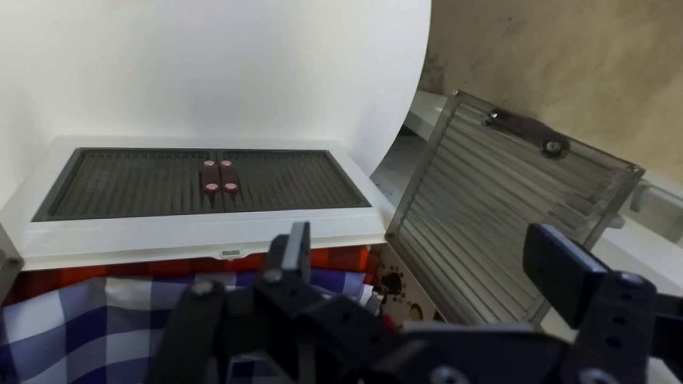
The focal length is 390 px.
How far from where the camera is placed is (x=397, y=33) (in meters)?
0.71

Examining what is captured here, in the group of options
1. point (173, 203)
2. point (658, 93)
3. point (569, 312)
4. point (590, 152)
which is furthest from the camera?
point (658, 93)

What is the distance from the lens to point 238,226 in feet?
1.55

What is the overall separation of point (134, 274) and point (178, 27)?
39.2 centimetres

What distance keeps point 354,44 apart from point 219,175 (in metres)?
0.34

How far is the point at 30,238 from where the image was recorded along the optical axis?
395 millimetres

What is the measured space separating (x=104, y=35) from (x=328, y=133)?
39.7 cm

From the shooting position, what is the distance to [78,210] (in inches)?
17.97

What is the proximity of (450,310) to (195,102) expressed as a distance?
1.749ft

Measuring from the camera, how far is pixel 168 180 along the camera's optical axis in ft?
1.81

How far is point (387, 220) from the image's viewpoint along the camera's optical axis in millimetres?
524

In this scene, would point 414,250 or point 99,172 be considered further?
point 99,172

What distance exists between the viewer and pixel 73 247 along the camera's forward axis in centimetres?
39.2

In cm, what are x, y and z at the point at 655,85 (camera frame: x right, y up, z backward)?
(167.7, 58.0, -209.9)

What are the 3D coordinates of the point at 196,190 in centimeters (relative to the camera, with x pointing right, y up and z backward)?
(-20.1, 0.4, -53.8)

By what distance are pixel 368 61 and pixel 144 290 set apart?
1.735 feet

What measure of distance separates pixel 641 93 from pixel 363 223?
2.31 metres

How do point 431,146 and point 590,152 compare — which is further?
point 431,146

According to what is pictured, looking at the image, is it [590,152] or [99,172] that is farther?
[99,172]

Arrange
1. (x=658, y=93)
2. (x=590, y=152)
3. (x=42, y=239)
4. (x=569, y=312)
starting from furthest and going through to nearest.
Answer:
(x=658, y=93) → (x=42, y=239) → (x=590, y=152) → (x=569, y=312)

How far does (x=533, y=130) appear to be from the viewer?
0.33 meters

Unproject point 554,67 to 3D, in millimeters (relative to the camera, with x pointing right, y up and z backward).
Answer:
(1001, 595, -1851)

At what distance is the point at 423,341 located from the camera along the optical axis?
8.3 cm
